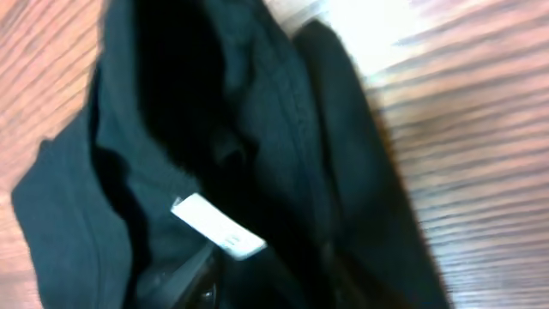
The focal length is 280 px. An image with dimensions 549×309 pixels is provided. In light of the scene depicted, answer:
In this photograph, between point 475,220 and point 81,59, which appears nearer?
point 475,220

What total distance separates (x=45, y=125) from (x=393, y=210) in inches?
9.50

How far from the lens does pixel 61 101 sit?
193 mm

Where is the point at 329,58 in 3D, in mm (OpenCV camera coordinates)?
(26, -42, 124)

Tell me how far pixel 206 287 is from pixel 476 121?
0.398ft

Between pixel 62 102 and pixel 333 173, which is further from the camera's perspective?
pixel 62 102

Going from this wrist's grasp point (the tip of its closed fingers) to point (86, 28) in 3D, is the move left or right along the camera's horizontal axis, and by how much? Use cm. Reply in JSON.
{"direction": "left", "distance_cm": 11.6}

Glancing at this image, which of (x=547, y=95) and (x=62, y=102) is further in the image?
(x=62, y=102)

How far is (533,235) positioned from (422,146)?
58 mm

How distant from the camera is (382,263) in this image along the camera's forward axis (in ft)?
0.445

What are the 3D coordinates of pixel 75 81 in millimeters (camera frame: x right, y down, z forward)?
(-132, -48, 184)

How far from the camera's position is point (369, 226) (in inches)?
5.18

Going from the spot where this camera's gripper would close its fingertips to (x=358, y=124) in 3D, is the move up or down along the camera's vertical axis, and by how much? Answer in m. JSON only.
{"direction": "up", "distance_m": 0.048}

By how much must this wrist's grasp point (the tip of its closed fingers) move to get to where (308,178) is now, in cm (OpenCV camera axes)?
(1.6, -2.4, 2.9)

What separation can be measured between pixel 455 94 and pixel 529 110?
27 mm

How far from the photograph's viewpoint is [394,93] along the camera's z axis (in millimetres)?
123

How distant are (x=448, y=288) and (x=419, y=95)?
3.71 inches

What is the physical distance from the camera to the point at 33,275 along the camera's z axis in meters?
0.254

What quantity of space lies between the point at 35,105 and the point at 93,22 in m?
0.085

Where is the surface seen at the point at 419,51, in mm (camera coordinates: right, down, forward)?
(62, -43, 116)

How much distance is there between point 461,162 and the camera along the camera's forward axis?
120mm

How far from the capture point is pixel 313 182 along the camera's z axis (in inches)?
4.89

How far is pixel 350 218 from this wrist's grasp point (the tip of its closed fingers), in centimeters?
5.1

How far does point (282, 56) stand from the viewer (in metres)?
0.120

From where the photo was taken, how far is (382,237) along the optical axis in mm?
133
